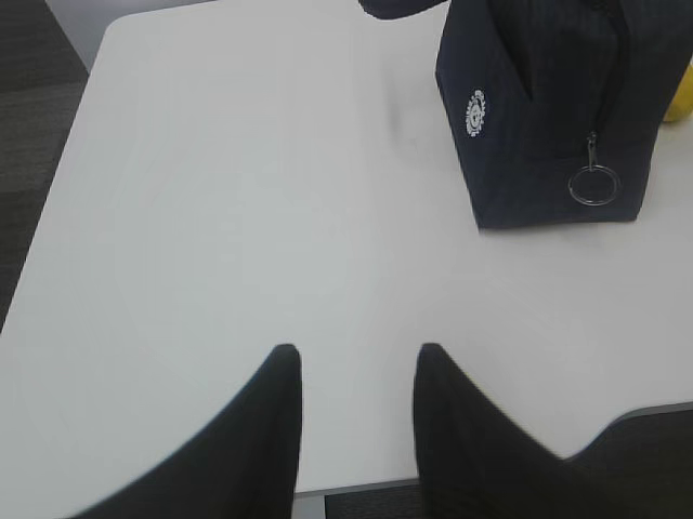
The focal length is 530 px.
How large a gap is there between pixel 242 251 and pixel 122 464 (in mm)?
147

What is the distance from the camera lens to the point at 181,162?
42.8cm

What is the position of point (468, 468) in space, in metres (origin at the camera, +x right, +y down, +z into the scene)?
(0.017, 0.032, 0.077)

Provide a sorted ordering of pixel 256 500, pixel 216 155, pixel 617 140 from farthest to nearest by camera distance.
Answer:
pixel 216 155
pixel 617 140
pixel 256 500

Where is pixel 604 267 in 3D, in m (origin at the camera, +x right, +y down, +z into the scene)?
(0.161, 0.015, 0.339)

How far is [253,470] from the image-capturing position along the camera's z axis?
0.233ft

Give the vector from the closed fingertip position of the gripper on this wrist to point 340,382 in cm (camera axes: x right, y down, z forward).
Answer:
(-0.8, 4.7, 18.4)

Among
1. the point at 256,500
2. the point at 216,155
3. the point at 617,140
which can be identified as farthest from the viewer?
the point at 216,155

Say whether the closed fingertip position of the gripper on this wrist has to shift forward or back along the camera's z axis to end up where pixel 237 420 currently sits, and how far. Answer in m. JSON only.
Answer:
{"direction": "back", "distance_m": 0.035}

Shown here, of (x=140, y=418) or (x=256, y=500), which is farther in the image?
(x=140, y=418)

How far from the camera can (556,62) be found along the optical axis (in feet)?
0.85

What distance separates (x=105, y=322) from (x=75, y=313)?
24 millimetres

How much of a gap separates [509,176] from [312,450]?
0.628 ft

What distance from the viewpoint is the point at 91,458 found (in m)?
0.29

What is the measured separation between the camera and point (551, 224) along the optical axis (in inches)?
14.24

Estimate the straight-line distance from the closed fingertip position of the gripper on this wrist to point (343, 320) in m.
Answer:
0.21

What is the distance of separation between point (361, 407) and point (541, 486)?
23.4cm

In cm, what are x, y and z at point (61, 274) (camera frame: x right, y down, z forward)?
(-19.8, 2.1, 36.6)

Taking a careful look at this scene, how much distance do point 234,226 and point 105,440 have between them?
0.16 m

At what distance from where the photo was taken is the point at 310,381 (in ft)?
1.00

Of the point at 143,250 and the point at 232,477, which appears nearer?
the point at 232,477

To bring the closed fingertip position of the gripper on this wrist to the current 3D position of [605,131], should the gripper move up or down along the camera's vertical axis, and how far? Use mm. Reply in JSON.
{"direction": "up", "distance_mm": 93}

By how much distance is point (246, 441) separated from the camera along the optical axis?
0.08m

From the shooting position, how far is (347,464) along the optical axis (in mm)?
276

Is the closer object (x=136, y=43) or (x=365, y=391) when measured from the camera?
(x=365, y=391)

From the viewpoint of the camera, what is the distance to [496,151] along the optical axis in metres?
0.32

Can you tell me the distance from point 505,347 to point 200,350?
181mm
